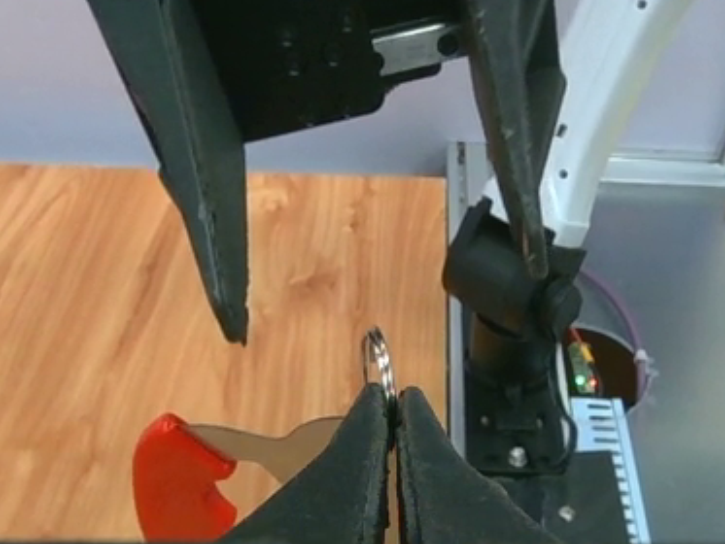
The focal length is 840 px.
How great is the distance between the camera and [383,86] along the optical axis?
21.5 cm

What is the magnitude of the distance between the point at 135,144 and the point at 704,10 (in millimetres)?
581

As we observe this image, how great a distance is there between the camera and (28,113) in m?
0.884

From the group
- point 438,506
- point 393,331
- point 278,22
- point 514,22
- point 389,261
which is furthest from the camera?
point 389,261

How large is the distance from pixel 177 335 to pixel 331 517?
2.011 feet

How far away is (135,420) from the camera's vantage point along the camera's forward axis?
0.616 m

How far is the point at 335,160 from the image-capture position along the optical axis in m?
0.904

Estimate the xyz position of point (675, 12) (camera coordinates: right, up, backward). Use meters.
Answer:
(0.184, 0.152, -0.488)

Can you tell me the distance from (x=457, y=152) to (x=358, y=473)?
0.779m

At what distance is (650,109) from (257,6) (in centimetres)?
71.7

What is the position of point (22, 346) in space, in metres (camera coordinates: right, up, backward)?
(-0.269, -0.060, -0.673)

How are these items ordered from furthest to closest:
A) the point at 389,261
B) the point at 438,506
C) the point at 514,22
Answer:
the point at 389,261, the point at 514,22, the point at 438,506

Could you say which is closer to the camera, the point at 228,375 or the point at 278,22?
the point at 278,22

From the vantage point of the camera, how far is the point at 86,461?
0.591 metres

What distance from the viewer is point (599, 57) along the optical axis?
49.9cm

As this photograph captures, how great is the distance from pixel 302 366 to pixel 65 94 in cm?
41.5

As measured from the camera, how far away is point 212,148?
170mm

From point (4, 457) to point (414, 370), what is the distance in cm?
30.2

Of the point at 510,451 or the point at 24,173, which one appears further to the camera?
the point at 24,173

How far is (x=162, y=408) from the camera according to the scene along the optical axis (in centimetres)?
62.4

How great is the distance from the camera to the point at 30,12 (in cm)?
81.0

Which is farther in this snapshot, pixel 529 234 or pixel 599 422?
pixel 599 422

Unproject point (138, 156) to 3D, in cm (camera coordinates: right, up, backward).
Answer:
(-23.9, 12.3, -91.2)
